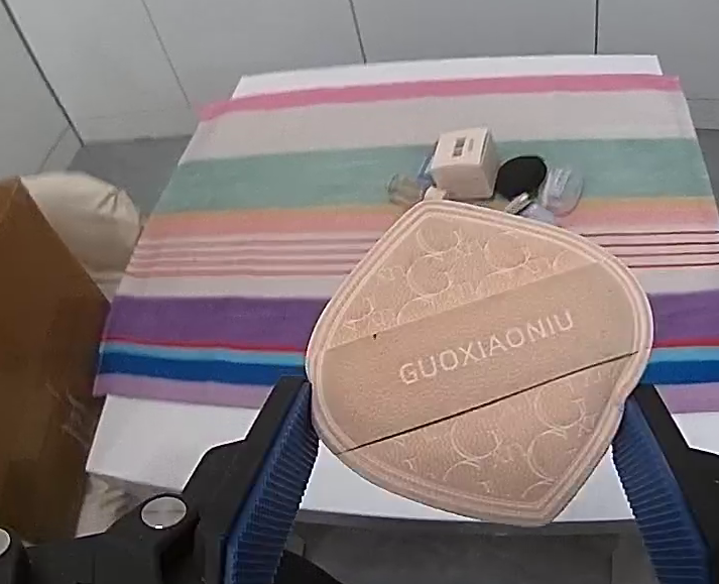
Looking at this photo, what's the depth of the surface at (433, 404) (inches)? It's 4.4 inches away.
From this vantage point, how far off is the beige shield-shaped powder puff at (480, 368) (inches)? Close to 4.4 inches.
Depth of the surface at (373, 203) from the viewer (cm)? I'd estimate 60.5 centimeters.
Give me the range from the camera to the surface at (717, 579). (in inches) 2.4 inches, roughly.
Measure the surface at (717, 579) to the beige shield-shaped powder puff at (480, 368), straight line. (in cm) Approximately 5.9 centimeters.
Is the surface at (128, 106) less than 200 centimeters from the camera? yes
